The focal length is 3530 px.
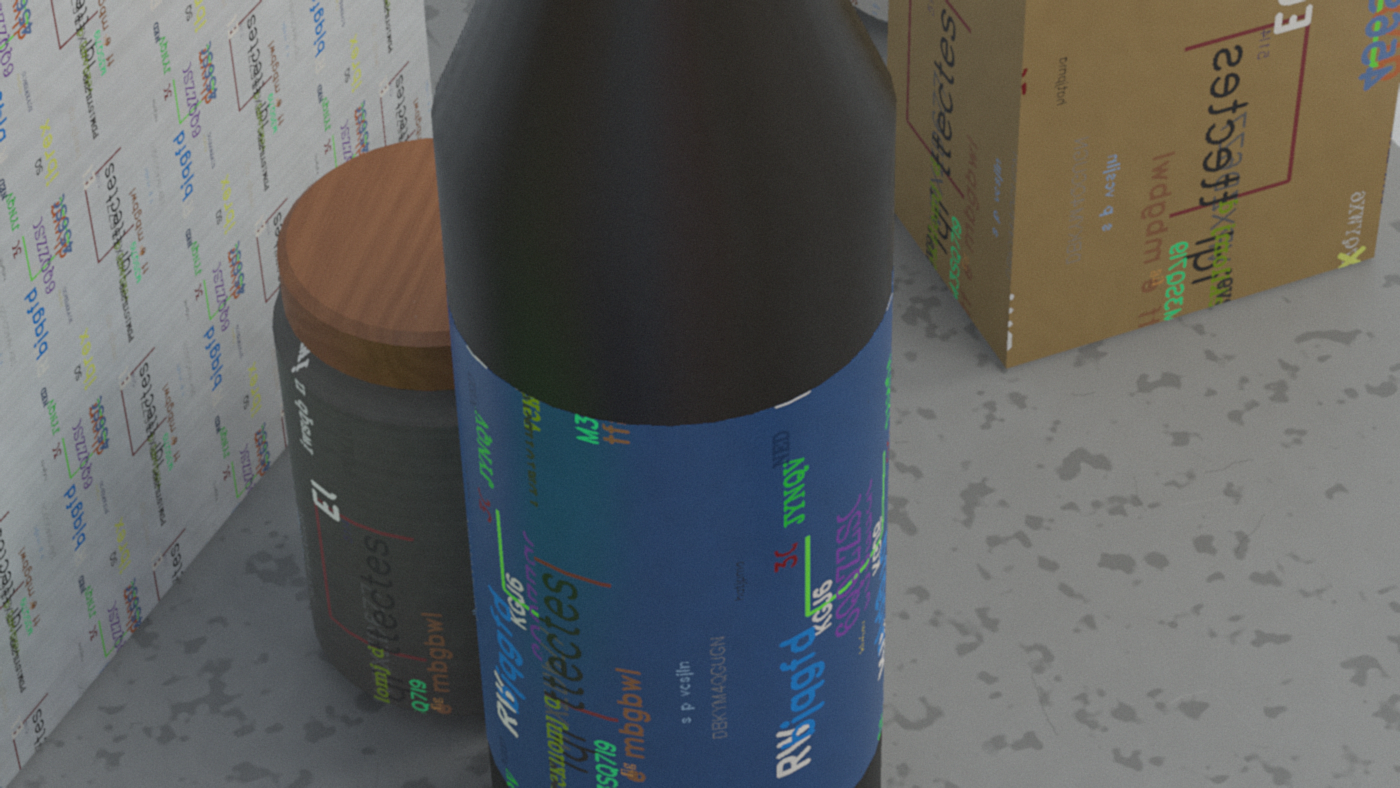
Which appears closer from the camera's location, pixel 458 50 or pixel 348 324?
pixel 458 50

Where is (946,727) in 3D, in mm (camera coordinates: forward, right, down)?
(723, 51, 68)

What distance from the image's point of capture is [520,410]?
0.582 m

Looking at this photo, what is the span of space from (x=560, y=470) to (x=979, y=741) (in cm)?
16.7

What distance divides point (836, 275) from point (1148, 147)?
0.223 m

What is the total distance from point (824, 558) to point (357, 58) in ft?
0.684

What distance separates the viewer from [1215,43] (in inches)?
29.91

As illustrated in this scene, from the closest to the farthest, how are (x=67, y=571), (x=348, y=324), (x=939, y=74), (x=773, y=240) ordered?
(x=773, y=240) → (x=348, y=324) → (x=67, y=571) → (x=939, y=74)

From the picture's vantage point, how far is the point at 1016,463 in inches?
30.67

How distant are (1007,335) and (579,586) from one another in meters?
0.216

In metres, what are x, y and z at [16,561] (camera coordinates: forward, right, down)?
(0.692, -0.134, 0.033)

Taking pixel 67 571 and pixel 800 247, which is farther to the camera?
pixel 67 571

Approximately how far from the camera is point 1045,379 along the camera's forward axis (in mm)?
799

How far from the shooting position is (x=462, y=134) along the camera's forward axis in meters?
0.560

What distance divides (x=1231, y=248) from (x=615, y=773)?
24.1 centimetres

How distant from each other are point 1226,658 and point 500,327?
22.6cm

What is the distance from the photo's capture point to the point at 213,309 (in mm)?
736

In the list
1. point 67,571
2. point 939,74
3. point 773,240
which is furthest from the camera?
point 939,74

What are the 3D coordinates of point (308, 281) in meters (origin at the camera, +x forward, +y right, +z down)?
(0.665, -0.074, -0.021)

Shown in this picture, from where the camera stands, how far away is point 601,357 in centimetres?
56.4

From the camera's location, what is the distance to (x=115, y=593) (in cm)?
73.3

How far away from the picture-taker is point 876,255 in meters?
0.576
